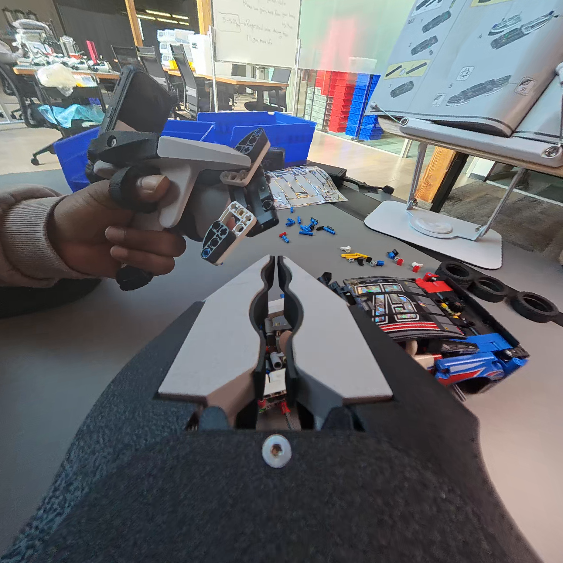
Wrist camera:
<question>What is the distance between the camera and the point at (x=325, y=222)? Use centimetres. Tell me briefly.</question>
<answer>In camera coordinates, the point at (x=325, y=222) has a depth of 46.8 cm.</answer>
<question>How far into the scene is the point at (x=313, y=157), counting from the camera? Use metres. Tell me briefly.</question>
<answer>The point at (x=313, y=157) is at a depth of 3.456 m.</answer>
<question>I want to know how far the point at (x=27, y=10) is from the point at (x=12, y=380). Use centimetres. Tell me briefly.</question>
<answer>The Euclidean distance from the point at (x=27, y=10) to the point at (x=12, y=380) measures 725.8 cm.</answer>
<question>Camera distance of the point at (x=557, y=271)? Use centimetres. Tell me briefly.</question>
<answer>The camera sees the point at (x=557, y=271) at a depth of 39.7 cm.</answer>
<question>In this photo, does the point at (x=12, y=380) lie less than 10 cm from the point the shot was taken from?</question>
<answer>no</answer>
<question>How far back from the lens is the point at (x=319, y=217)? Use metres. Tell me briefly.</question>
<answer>Seen from the camera, the point at (x=319, y=217) lies at a depth of 0.479 m.</answer>
